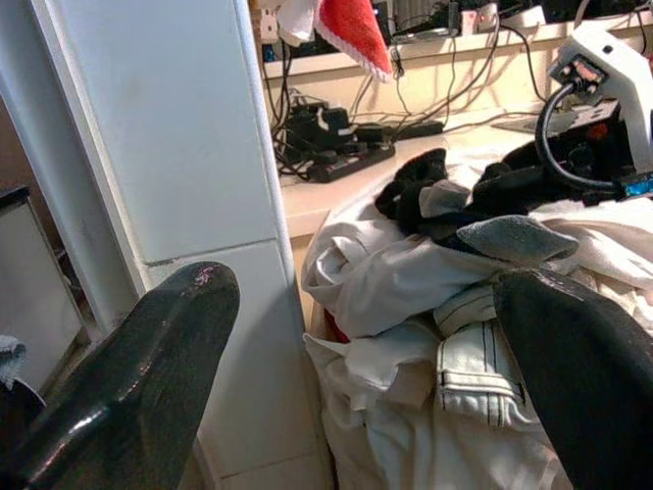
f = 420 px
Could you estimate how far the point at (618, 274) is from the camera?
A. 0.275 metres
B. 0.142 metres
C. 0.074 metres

A. 0.275 metres

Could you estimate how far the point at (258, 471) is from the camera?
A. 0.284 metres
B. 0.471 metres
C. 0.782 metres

B. 0.471 metres

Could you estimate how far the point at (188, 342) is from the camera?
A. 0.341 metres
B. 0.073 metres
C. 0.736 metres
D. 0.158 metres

B. 0.073 metres

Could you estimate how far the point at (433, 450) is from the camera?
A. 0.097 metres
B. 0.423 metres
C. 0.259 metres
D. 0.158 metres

C. 0.259 metres

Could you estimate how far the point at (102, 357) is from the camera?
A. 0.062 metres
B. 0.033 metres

A. 0.062 metres

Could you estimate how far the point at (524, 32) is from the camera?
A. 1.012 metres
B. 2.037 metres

A. 1.012 metres

